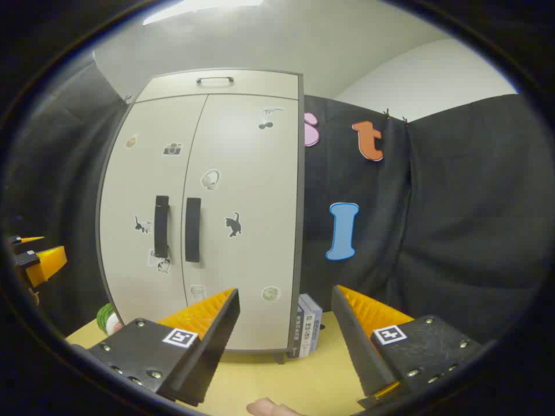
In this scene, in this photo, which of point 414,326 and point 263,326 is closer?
point 414,326

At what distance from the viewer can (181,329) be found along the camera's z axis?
0.077 m

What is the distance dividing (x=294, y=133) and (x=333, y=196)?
454 mm

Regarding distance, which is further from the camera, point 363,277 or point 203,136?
point 363,277

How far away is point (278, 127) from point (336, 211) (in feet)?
1.704

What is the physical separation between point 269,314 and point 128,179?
1.805 feet

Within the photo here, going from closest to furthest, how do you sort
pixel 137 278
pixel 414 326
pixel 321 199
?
pixel 414 326 → pixel 137 278 → pixel 321 199

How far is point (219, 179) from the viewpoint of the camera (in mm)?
404

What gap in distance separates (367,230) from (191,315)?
861 millimetres

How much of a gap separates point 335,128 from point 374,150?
0.743 ft

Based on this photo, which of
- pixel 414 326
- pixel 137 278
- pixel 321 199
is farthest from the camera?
pixel 321 199

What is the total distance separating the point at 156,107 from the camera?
388mm

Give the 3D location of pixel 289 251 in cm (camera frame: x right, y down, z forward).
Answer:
(2.6, 11.2, 40.6)

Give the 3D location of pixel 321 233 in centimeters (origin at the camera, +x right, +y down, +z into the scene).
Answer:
(19.6, 12.9, 79.4)

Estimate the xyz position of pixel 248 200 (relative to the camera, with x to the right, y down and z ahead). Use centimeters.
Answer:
(-6.3, -1.8, 40.2)

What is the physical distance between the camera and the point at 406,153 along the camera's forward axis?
0.771 m

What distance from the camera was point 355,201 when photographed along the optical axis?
794 millimetres

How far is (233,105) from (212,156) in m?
0.179

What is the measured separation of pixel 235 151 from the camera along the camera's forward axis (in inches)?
16.00

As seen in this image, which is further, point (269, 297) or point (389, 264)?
point (389, 264)

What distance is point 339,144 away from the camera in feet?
2.582

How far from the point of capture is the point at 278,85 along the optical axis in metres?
0.429

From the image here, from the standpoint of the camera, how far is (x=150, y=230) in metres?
0.386
